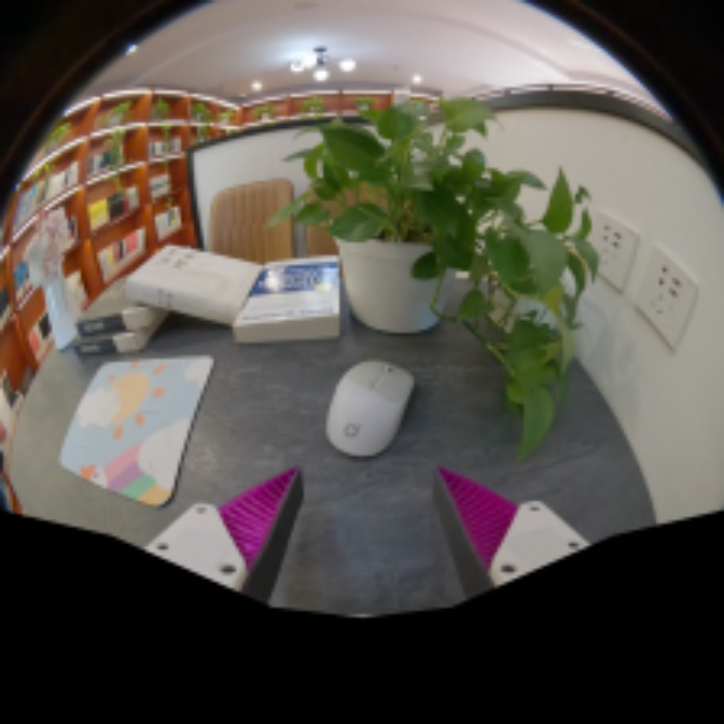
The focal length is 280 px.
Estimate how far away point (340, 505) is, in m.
0.200
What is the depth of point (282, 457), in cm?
23.2
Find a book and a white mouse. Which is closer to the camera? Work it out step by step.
Book: pixel (292, 298), depth ≈ 37.8 cm
White mouse: pixel (366, 405), depth ≈ 23.1 cm
Depths: 23.1 < 37.8
Closer: white mouse
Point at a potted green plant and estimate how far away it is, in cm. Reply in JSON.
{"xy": [421, 176], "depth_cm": 17.2}
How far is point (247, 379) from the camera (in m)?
0.303
